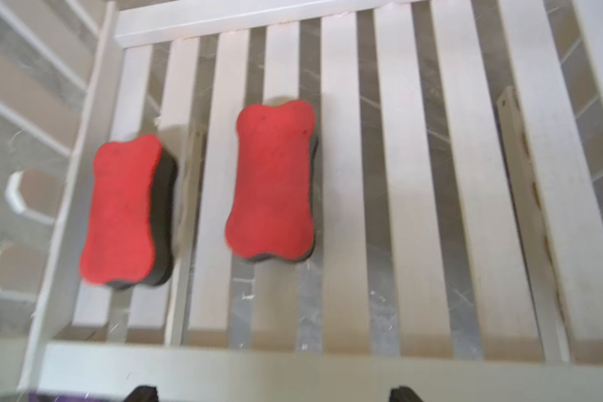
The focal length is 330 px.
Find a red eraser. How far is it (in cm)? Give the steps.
Location: (268, 229)
Endpoints: (269, 257), (270, 106)
Apparent size = √((270 − 269)² + (257 − 106)²) = 151 px
Actual size ≈ 6.8 cm
Depth = focal length × actual size ÷ apparent size = 330 × 6.8 ÷ 151 = 14.9 cm
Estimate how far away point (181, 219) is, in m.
0.175
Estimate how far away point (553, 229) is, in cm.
13.6
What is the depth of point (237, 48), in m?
0.202
